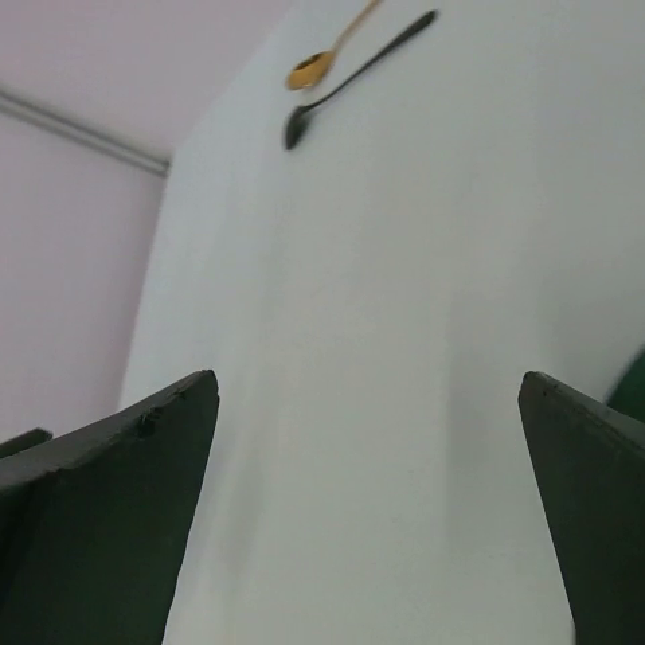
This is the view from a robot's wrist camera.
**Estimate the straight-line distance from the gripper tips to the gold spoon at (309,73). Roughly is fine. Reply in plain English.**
I'd put it at 0.44m.

